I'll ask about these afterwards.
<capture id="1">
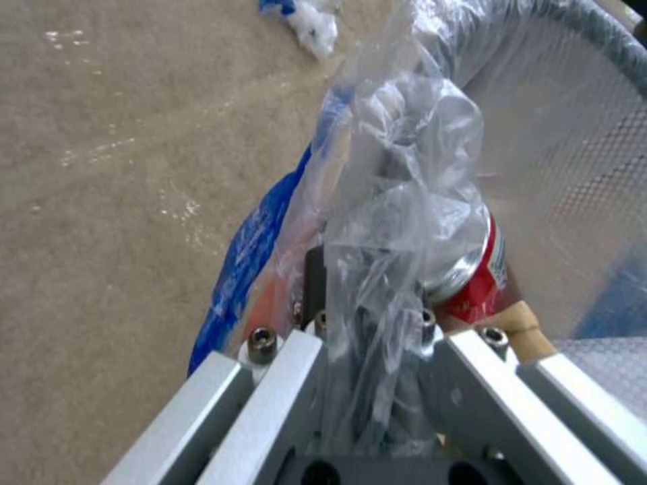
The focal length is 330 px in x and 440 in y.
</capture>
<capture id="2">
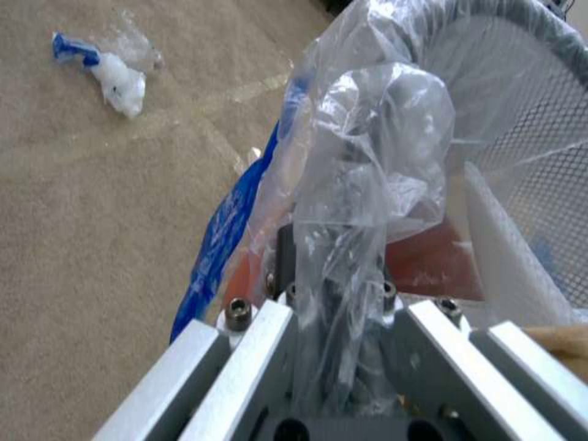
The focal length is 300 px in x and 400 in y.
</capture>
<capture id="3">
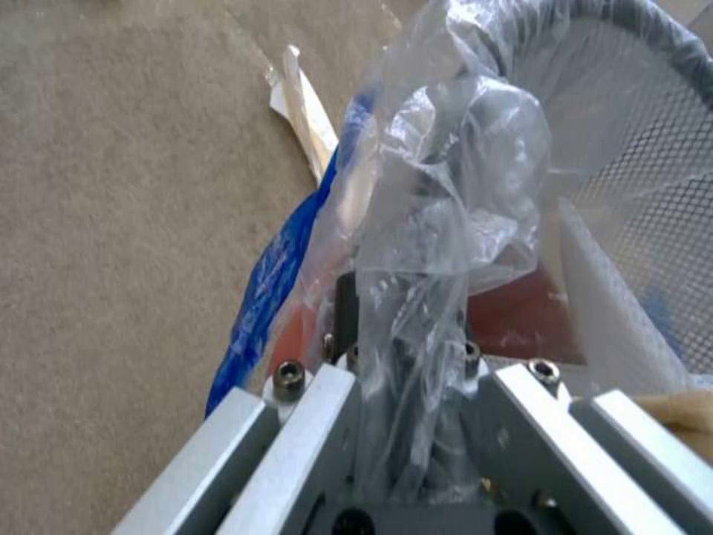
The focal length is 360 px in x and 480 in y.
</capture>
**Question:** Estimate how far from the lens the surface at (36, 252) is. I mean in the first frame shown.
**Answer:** 13.0 in

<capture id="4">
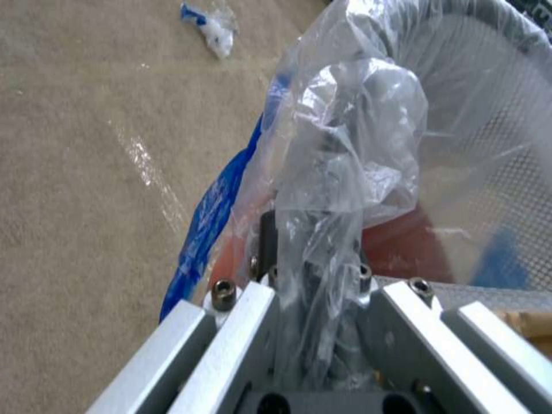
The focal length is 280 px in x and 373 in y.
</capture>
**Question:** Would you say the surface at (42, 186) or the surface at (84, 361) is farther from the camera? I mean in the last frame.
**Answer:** the surface at (42, 186)

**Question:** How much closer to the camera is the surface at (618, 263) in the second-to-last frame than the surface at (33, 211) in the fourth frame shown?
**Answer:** 7.7 in

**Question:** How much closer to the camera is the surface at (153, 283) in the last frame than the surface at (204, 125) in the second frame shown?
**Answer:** 9.9 in

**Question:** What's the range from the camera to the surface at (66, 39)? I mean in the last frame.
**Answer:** 22.5 in

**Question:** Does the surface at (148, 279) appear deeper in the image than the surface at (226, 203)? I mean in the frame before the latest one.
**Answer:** no

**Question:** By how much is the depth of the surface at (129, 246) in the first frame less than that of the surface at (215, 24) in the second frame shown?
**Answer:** 24.6 in

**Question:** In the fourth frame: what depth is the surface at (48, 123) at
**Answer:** 18.2 in

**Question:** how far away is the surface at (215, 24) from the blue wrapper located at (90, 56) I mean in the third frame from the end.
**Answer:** 20.6 in

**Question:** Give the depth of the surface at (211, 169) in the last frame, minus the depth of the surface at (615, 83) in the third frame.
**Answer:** 18.9 in

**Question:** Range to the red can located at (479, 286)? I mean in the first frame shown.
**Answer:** 4.7 in

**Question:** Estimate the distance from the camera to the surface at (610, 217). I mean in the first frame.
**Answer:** 6.9 in

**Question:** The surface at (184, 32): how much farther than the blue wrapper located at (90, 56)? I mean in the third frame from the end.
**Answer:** 12.0 in

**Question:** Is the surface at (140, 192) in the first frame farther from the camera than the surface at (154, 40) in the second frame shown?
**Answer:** no

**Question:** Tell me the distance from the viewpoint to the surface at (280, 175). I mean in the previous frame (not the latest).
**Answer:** 21.2 in

